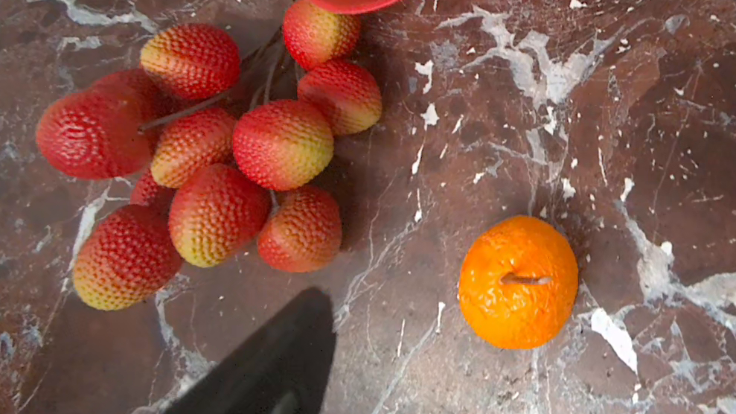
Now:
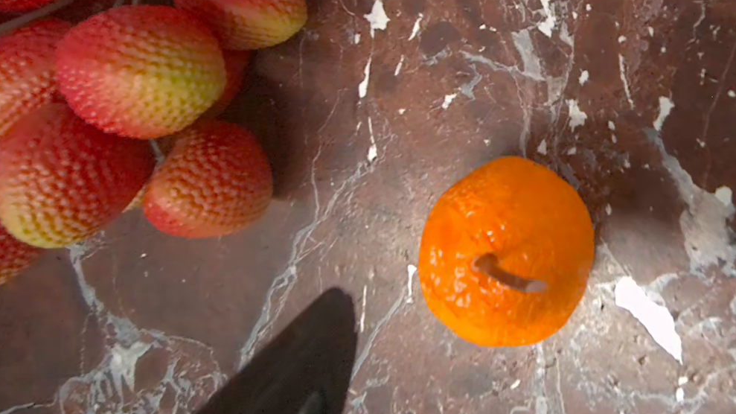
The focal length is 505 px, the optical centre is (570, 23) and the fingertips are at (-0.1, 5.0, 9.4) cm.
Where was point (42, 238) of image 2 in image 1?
[200, 257]
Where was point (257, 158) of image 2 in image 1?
[336, 215]
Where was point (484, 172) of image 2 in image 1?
[506, 223]
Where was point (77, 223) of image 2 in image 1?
[223, 248]
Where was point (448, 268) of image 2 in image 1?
[482, 284]
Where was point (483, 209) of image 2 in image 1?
[506, 244]
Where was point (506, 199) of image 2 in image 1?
[523, 237]
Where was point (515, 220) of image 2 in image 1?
[528, 250]
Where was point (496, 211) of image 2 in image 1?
[516, 244]
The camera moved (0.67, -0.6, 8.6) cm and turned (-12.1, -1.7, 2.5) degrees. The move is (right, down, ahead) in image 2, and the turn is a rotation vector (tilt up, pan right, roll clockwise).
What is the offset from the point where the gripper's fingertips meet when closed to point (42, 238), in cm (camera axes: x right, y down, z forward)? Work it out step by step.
Match in image 1: (200, 257)
Lens distortion: small
With the camera's turn undone = (200, 257) rotated by (12.1, 1.7, -2.5) degrees = (255, 148)
Shift in x = 255 − 42 = 213 px
Pixels from centre = 255 − 570 = -315 px
Depth = (focal length × move right − pixels from centre × move ahead) / shift = (505 × 0.67 − (-315) × 8.6) / 213 = (338.35 − (-2709)) / 213 = 3047.35 / 213 = 14.3 cm
Right of the camera ≈ -15.0 cm
Down from the camera ≈ 5.7 cm
Offset = (right, down, depth) − fingertips = (-15.0, 5.7, 14.3) − (-0.1, 5.0, 9.4) = (-14.9, 0.7, 4.9) cm
Would the fingertips close on that exact spot? no
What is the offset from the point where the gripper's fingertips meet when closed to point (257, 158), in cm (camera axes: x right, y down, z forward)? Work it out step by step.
Match in image 1: (336, 215)
Lens distortion: small
With the camera's turn undone = (336, 215) rotated by (12.1, 1.7, -2.5) degrees = (372, 108)
Shift in x = 372 − 257 = 115 px
Pixels from centre = 372 − 570 = -198 px
Depth = (focal length × move right − pixels from centre × move ahead) / shift = (505 × 0.67 − (-198) × 8.6) / 115 = (338.35 − (-1702.8)) / 115 = 2041.15 / 115 = 17.7 cm
Right of the camera ≈ -11.0 cm
Down from the camera ≈ 4.4 cm
Offset = (right, down, depth) − fingertips = (-11.0, 4.4, 17.7) − (-0.1, 5.0, 9.4) = (-10.9, -0.6, 8.3) cm
Would the fingertips close on that exact spot? no
